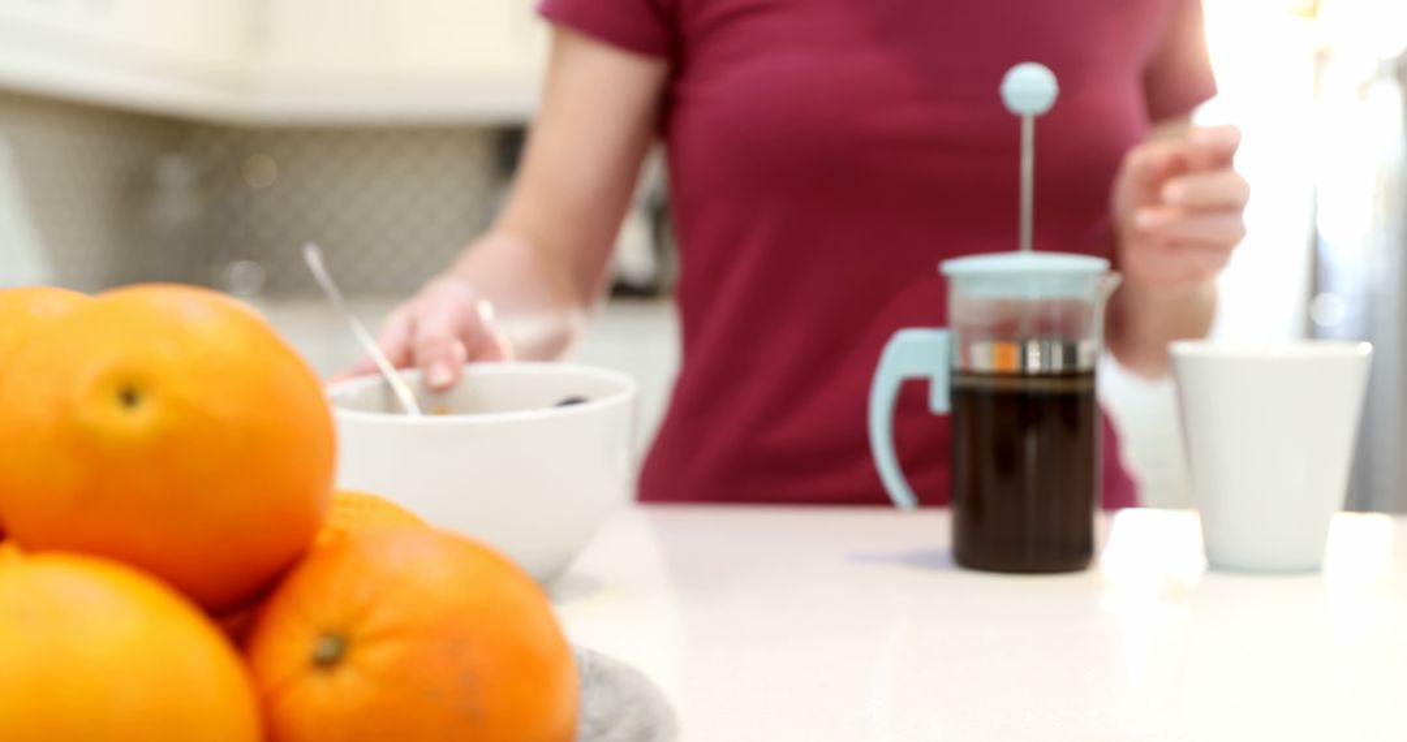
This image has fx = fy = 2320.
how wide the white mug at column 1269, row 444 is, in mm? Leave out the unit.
102
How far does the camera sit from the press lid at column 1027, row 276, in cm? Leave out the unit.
103.0
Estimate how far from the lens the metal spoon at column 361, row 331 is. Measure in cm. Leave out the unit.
104.2
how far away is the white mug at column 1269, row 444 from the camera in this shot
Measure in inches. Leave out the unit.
41.3
